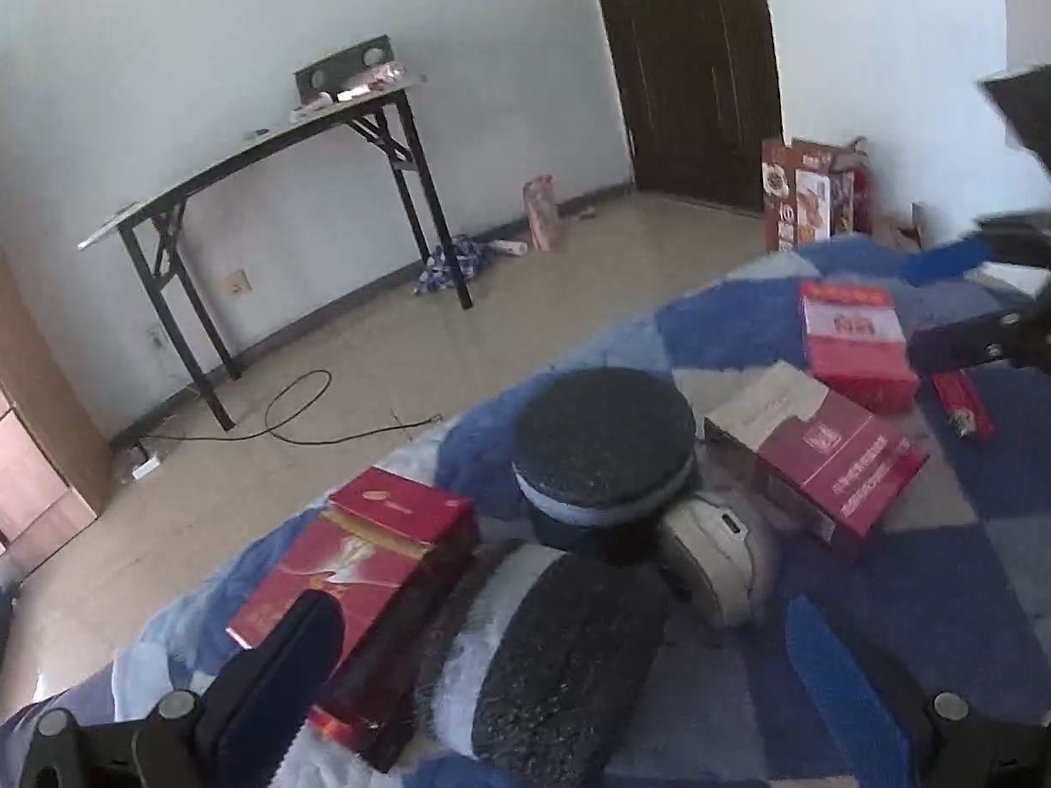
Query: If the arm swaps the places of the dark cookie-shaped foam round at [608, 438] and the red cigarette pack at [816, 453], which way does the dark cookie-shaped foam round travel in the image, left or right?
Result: right
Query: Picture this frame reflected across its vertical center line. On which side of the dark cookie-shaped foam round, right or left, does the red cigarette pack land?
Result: left
